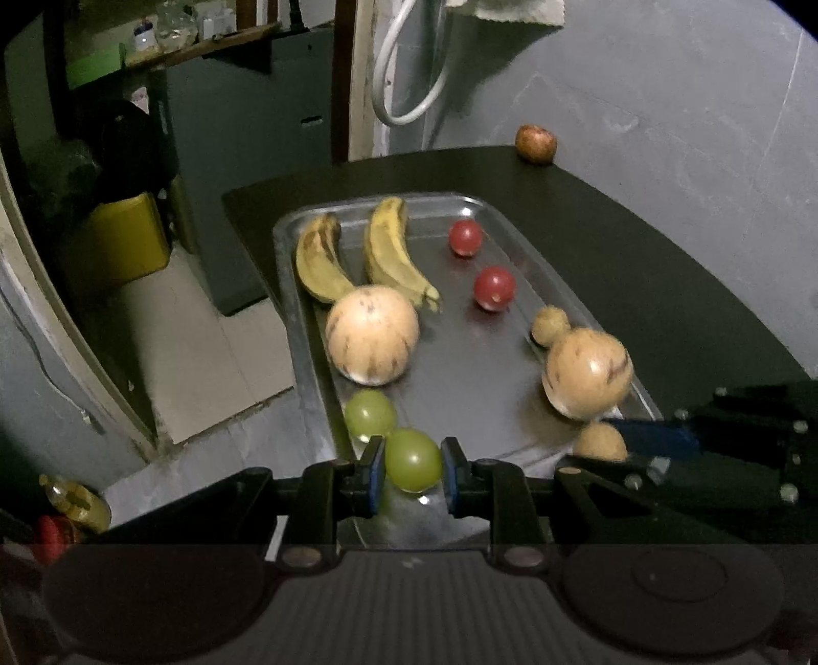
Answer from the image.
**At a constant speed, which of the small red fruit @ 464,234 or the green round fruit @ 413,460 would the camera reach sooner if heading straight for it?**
the green round fruit

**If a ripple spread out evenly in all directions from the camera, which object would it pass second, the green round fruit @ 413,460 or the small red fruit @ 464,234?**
the small red fruit

